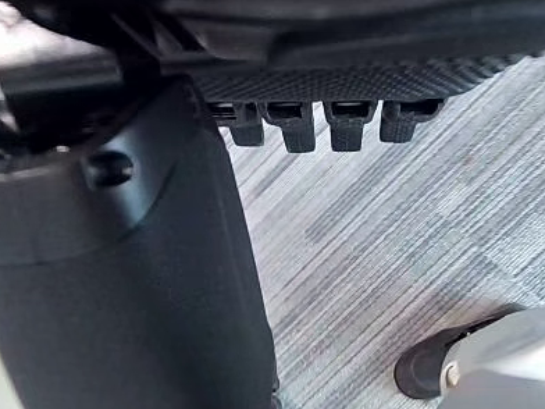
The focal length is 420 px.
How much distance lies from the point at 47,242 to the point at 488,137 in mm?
608

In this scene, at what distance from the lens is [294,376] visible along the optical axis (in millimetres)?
578

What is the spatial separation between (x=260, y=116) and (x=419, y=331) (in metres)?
0.505

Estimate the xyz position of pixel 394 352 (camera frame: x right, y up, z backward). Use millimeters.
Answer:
(160, -194, -537)

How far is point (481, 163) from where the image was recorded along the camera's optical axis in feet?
1.797

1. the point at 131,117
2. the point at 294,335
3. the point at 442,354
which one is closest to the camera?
the point at 131,117

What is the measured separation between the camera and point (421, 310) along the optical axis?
0.536m

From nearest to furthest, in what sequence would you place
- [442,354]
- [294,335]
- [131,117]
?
[131,117], [442,354], [294,335]

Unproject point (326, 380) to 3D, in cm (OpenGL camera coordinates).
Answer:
(7.3, -23.8, -56.1)

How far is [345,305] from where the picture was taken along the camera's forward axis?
0.573 m

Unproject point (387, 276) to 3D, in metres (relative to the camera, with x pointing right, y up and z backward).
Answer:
(0.157, -0.098, -0.562)

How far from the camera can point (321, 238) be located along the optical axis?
0.606 m

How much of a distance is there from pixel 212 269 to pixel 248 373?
1.8cm

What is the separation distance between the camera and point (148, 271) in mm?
47

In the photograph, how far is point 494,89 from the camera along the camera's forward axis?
1.845 ft

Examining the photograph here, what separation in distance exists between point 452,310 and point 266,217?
0.294m

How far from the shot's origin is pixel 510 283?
0.505 metres

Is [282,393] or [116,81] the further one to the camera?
[282,393]

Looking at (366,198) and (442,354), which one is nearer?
(442,354)

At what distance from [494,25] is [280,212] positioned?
59.3cm

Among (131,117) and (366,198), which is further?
(366,198)

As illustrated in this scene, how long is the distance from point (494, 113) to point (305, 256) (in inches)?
13.01

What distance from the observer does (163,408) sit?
0.051 m
